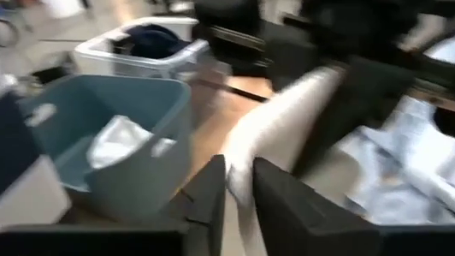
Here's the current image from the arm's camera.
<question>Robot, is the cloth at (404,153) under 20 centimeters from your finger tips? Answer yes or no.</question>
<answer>No</answer>
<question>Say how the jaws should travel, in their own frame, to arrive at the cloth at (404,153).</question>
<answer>25.6 centimeters to the right, then 11.9 centimeters down, then 24.7 centimeters forward</answer>
